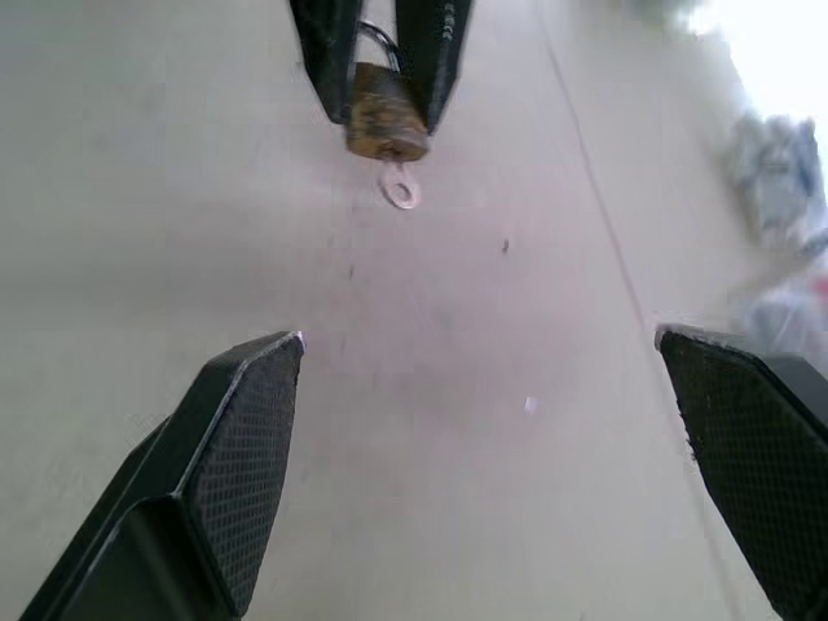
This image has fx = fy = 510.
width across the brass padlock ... 1.9 centimetres.
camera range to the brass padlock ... 12.9 centimetres.
